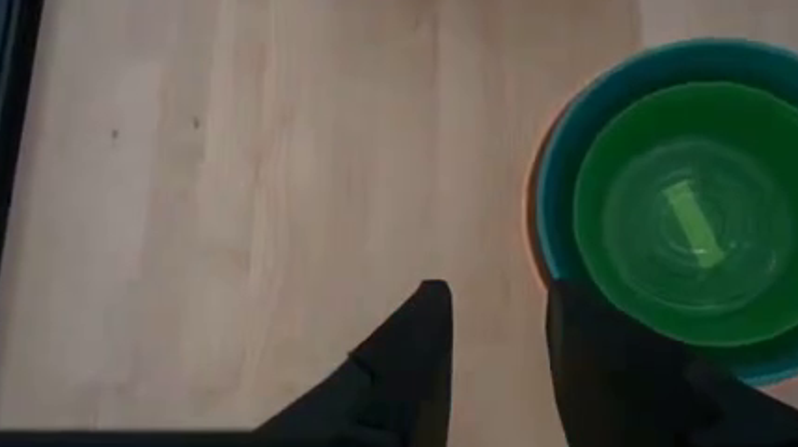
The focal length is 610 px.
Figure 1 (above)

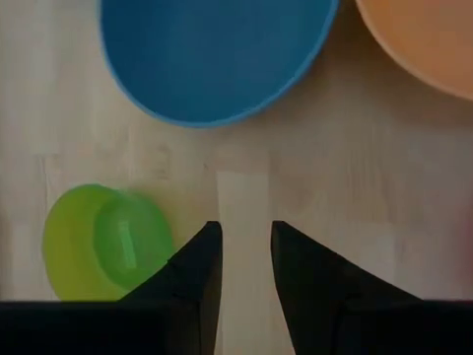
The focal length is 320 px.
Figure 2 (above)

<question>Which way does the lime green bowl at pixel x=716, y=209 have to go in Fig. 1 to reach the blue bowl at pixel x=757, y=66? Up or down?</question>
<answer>Up</answer>
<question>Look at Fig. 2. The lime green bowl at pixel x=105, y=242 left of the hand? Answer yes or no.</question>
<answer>Yes</answer>
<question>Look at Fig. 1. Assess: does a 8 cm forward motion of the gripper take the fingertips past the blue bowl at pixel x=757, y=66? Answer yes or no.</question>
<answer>No</answer>
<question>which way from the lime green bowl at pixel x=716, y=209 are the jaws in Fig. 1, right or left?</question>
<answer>Left</answer>
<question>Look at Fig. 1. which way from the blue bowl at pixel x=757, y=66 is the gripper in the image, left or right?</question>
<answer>Left</answer>
